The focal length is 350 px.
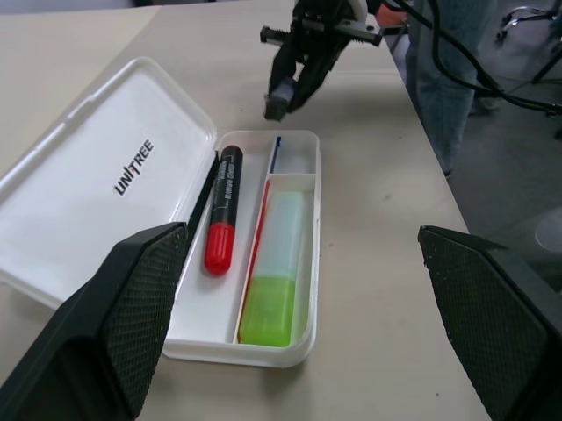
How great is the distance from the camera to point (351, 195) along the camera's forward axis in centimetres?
26.0

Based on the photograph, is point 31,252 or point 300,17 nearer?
point 31,252

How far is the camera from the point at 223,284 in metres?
0.205

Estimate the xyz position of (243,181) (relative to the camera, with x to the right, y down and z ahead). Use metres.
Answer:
(-0.029, -0.024, 0.274)

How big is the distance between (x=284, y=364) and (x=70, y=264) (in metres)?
0.114

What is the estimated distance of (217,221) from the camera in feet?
0.729

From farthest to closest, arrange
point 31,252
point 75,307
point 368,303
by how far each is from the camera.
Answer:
point 368,303
point 31,252
point 75,307

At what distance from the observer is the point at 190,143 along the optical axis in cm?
27.5

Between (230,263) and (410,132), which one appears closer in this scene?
(230,263)

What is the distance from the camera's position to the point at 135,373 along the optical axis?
6.8 cm

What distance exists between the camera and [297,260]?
208mm

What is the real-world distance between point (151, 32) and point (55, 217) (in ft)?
1.668

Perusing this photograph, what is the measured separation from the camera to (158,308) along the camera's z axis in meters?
0.080

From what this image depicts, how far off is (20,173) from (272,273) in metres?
0.133

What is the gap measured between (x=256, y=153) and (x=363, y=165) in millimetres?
90

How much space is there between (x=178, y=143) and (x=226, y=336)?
152mm

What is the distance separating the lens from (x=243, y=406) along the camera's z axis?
160 mm

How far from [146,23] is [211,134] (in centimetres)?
44.1

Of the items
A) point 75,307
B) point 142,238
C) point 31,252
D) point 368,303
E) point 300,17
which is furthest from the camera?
point 300,17

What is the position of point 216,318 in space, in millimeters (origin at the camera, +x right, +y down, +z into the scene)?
(-35, 58, 189)

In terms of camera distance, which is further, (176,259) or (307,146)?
(307,146)

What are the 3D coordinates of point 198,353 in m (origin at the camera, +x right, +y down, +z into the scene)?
(-0.039, 0.068, 0.167)

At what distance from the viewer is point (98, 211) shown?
0.615 feet
